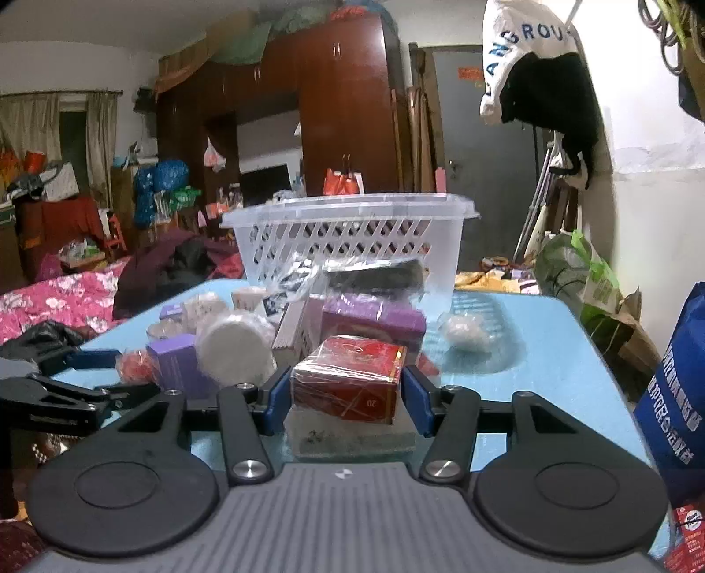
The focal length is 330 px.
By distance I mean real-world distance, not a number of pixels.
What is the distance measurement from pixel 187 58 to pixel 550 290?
3806mm

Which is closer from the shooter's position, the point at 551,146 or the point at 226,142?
the point at 551,146

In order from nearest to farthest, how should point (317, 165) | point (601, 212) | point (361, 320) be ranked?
1. point (361, 320)
2. point (601, 212)
3. point (317, 165)

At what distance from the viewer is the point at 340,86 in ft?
7.112

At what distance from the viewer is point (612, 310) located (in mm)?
696

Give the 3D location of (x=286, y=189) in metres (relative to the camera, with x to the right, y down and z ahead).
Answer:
(-0.571, -0.965, 2.880)

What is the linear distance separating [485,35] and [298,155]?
2.383 m

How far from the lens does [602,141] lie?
0.824 metres

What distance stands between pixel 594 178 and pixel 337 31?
2.194 m

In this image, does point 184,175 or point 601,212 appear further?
point 184,175

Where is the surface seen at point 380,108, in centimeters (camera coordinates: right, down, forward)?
(22.9, -136.5, 213.8)

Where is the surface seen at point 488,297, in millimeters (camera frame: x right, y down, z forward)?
(181, 3, 400)

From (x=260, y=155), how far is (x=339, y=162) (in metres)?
1.214

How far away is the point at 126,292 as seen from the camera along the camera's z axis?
1086mm

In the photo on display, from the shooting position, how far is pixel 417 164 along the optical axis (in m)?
2.479

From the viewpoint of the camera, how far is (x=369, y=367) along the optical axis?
12.1 cm

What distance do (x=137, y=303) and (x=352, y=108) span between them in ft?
6.608

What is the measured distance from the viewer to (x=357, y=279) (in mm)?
237

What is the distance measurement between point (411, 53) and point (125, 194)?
3202 mm

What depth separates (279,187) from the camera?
9.516 feet

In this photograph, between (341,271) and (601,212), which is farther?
(601,212)

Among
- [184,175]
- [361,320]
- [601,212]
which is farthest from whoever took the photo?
[184,175]

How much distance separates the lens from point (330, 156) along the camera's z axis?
2397 mm
